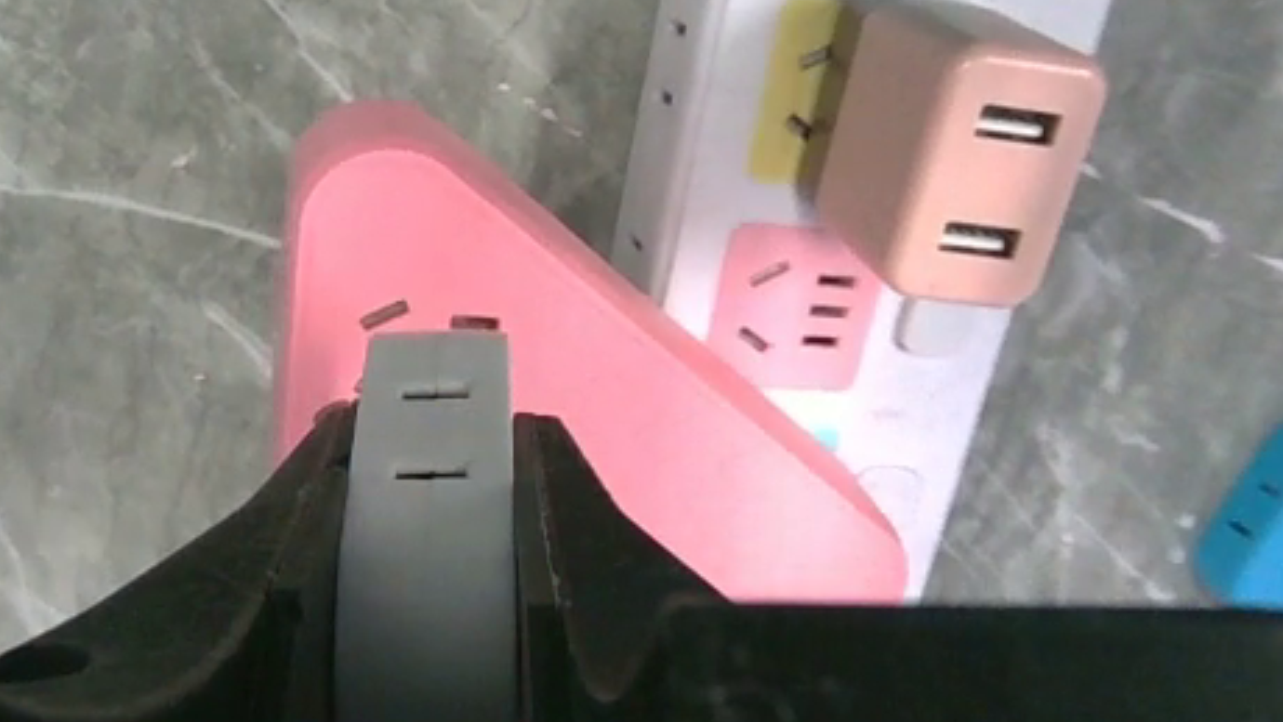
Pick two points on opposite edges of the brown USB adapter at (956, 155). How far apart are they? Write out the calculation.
Actual size ~ 3.9 cm
Edge pixels: (834, 115), (1070, 194)
Apparent size = sqrt((1070 - 834)**2 + (194 - 115)**2) = 249 px
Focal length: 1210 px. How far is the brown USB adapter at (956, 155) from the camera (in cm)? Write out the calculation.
Distance from the camera = focal length * actual size / apparent size = 1210 * 3.9 / 249 = 19.0 cm
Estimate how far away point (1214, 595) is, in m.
0.320
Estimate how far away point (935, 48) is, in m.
0.174
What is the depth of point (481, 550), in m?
0.113
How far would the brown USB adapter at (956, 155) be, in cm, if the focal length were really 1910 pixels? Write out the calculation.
Distance from the camera = focal length * actual size / apparent size = 1910 * 3.9 / 249 = 29.9 cm
